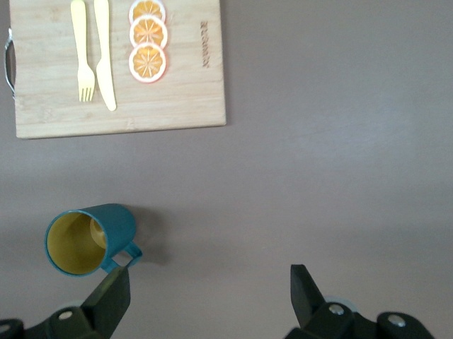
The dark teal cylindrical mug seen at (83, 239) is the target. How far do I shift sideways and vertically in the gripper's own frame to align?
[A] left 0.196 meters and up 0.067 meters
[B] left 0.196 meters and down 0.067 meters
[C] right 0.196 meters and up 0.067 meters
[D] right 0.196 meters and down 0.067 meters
B
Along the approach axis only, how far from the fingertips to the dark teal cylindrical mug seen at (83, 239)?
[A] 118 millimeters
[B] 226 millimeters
B
